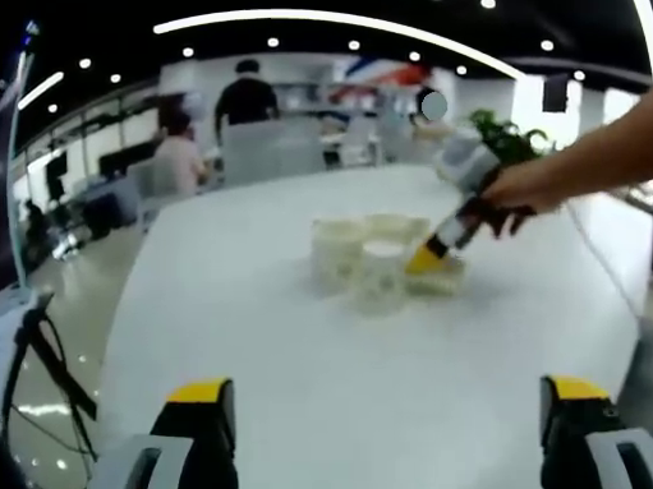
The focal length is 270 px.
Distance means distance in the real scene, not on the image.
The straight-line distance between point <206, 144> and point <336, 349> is 498cm.
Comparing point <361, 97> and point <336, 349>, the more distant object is point <361, 97>.
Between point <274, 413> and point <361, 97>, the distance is 583cm.
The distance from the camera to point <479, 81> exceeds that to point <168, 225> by 429cm.
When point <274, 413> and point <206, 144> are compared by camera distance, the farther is point <206, 144>.
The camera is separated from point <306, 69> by 449cm.
